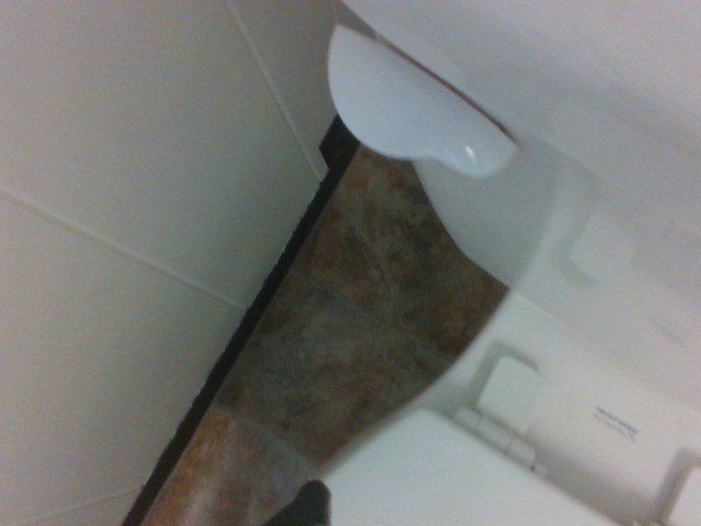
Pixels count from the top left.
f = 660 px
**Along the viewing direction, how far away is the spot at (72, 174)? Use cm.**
approx. 39.8 cm

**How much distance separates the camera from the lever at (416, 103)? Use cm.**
approx. 22.6 cm

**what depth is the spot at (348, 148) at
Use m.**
approx. 0.845 m

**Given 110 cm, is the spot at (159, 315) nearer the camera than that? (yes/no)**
yes

